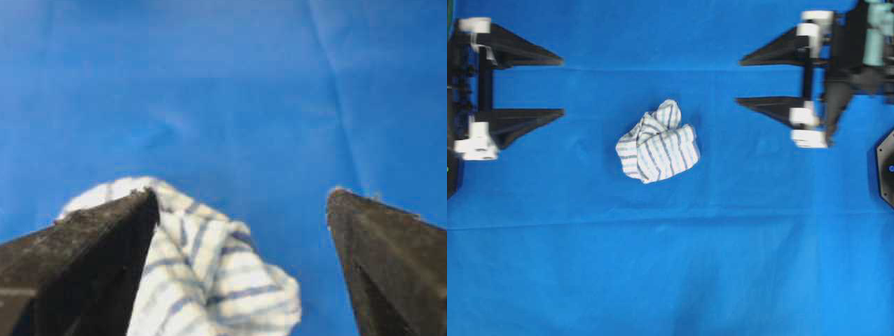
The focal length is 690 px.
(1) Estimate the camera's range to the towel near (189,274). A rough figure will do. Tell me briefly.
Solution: Roughly 0.39 m from the viewpoint.
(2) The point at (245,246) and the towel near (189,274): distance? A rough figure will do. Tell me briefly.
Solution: Just about 0.04 m.
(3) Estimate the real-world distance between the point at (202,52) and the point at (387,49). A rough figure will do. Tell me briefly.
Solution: approx 0.16 m
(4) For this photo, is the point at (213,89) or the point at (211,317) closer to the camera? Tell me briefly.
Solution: The point at (211,317), by the look of it.
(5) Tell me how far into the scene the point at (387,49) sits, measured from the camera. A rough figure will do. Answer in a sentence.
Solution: Its depth is about 0.58 m.
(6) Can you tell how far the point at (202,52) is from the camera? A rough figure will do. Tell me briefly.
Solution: Looks like 0.57 m.
